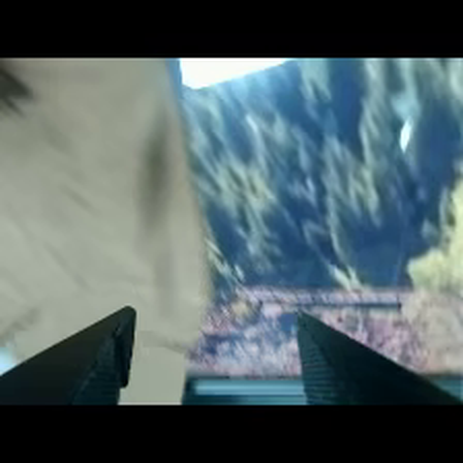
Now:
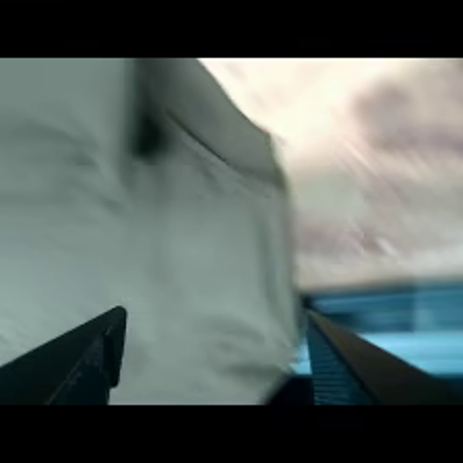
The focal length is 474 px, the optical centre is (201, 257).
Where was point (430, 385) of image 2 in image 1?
on the gripper
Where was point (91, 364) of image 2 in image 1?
on the gripper
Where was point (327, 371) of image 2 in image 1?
on the gripper
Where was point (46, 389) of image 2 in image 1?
on the gripper
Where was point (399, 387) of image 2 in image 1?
on the gripper
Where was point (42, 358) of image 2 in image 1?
on the gripper
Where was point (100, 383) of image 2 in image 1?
on the gripper
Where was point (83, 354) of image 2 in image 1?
on the gripper
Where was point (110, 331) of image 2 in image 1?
on the gripper
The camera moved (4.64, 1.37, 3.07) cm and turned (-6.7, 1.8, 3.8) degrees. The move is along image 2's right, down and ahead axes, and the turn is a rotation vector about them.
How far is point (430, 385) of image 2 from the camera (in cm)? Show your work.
Match in image 1: it moves with the camera, so can't triangulate
Depth by eye: about 10.9 cm
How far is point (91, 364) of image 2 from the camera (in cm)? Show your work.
Match in image 1: it moves with the camera, so can't triangulate
Depth by eye: about 13.4 cm
